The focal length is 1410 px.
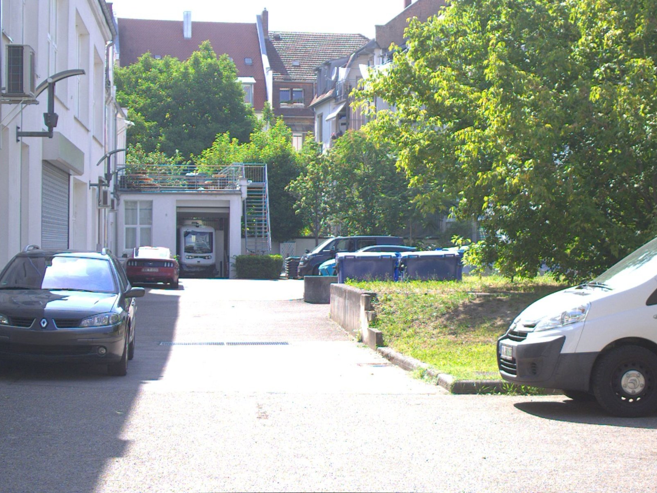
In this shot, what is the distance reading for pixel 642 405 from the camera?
41.7ft

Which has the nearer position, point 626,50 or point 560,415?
point 560,415

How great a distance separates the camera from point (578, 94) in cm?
2367

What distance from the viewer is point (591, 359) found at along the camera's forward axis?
12.5 metres

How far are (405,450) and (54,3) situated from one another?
19266 millimetres

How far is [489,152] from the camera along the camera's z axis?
2040 centimetres

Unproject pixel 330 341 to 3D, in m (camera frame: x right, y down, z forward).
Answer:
(0.03, 1.52, 22.83)

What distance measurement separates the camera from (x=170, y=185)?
7526 centimetres

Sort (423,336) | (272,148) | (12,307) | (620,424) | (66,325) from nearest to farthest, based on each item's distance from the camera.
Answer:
(620,424), (66,325), (12,307), (423,336), (272,148)

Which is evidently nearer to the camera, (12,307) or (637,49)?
(12,307)

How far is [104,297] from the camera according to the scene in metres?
15.8

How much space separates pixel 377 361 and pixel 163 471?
10329 millimetres

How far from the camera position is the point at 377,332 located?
889 inches

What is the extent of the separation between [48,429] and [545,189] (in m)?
10.6

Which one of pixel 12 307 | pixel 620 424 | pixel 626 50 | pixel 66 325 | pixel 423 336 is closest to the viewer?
pixel 620 424

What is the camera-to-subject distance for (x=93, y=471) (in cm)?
902

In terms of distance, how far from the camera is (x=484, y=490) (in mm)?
8567

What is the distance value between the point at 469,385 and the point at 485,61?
987 cm

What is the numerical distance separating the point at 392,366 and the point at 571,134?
5.27m

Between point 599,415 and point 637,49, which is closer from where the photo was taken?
point 599,415

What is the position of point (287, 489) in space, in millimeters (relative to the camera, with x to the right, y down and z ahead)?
(-249, 1465, 8556)

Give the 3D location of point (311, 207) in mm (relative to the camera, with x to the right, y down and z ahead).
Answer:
(-835, -1936, 70931)

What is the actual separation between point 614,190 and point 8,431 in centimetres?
1354
